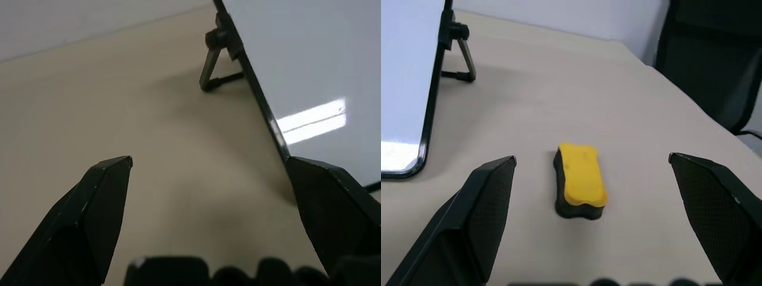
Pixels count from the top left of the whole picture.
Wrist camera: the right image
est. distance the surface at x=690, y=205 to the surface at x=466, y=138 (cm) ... 19.6
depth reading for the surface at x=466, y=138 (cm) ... 22.0
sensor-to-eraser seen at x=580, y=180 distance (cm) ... 18.8
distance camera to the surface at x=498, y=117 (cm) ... 26.0
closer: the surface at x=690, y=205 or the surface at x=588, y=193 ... surface at x=690, y=205
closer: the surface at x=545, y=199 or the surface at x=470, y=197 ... surface at x=470, y=197
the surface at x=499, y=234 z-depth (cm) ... 8.4
